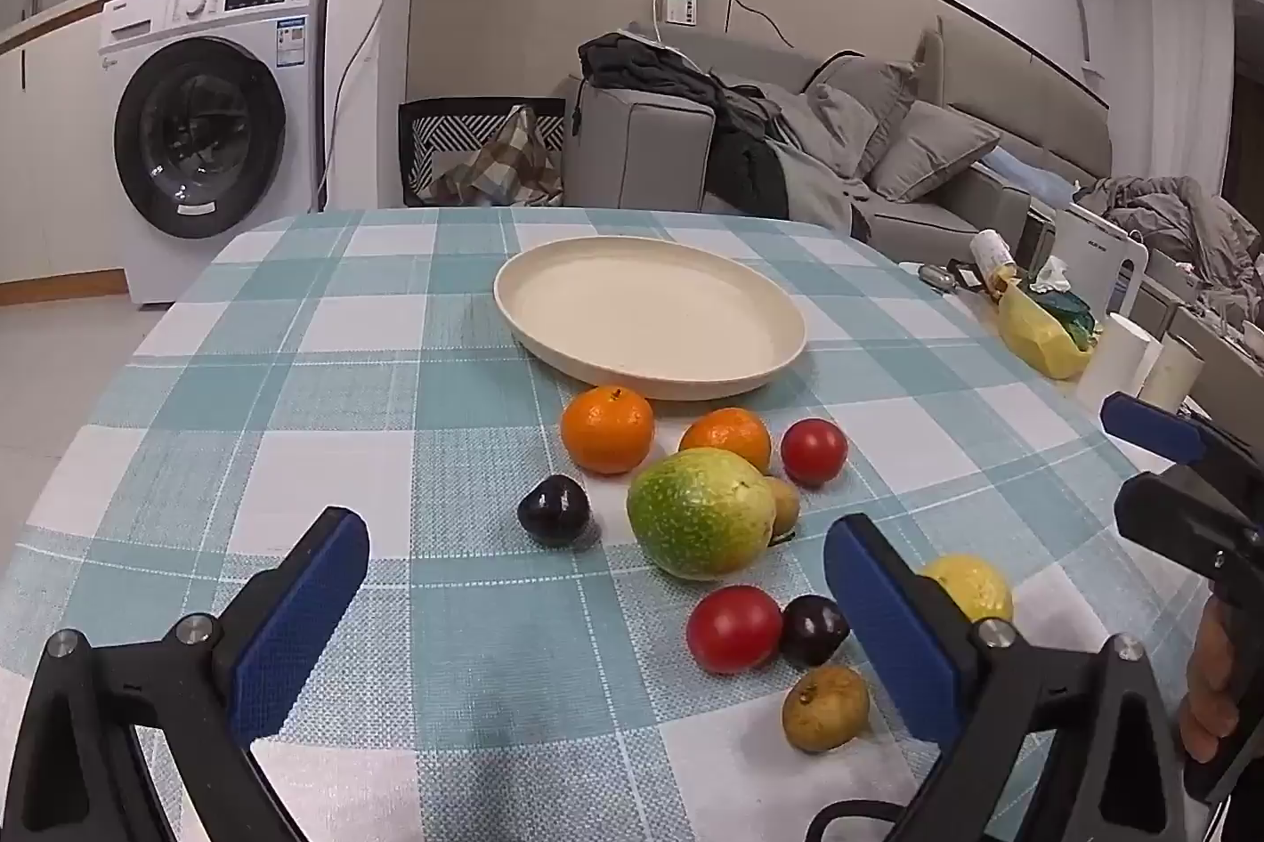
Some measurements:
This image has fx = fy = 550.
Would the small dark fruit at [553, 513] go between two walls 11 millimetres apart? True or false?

False.

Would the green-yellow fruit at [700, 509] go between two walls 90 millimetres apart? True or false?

True.

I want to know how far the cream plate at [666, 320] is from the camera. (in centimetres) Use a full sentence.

From where the picture was taken, the cream plate at [666, 320] is about 35.7 centimetres away.

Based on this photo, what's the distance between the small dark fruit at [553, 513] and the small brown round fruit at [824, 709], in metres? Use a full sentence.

A string stretched from the small dark fruit at [553, 513] to the small brown round fruit at [824, 709] would measure 0.117 metres.

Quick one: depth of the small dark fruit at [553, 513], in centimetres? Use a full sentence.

The small dark fruit at [553, 513] has a depth from the camera of 19.2 centimetres.

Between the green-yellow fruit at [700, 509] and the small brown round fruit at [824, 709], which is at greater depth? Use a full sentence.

Of the green-yellow fruit at [700, 509] and the small brown round fruit at [824, 709], the one farther from the camera is the green-yellow fruit.

